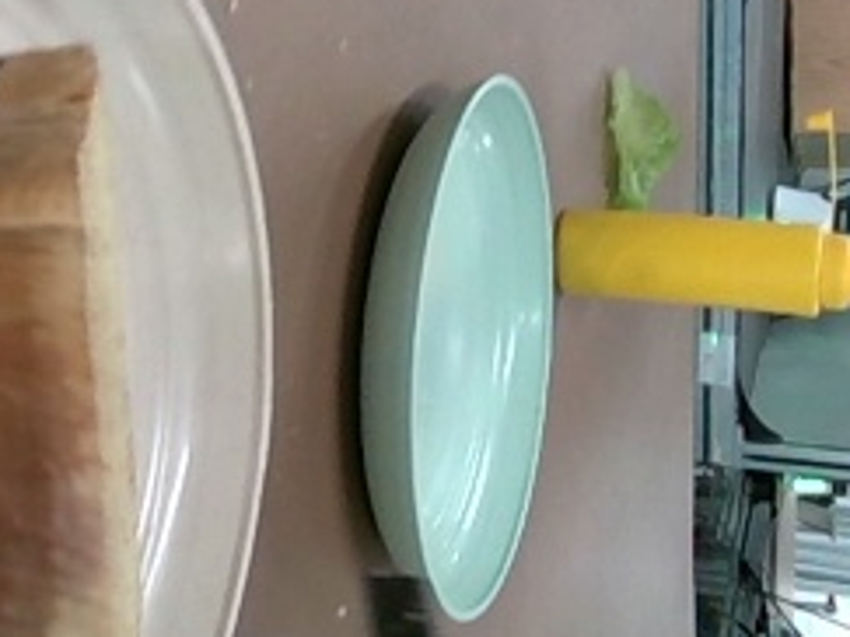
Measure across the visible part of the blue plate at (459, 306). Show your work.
True size ≈ 19.4 cm
Opposite edges: (456, 103), (456, 617)
Size in the image = 617 − 103 = 514 px
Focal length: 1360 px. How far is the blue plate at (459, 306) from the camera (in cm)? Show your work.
Depth = focal length × true size / size in the image = 1360 × 19.4 / 514 = 51.3 cm
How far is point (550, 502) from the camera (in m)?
0.764
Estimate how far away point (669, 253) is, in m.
0.720
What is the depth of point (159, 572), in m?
0.299
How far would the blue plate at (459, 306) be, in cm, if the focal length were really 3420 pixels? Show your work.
Depth = focal length × true size / size in the image = 3420 × 19.4 / 514 = 129.1 cm
